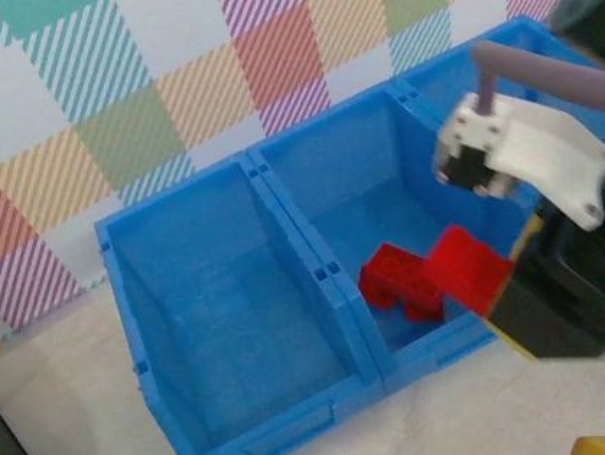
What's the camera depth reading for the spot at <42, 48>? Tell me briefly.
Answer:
It's about 18.6 inches away.
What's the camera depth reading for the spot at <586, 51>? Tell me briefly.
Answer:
It's about 7.7 inches away.
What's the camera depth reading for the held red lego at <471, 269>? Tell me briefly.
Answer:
It's about 12.4 inches away.
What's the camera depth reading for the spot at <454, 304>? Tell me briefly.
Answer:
It's about 19.4 inches away.
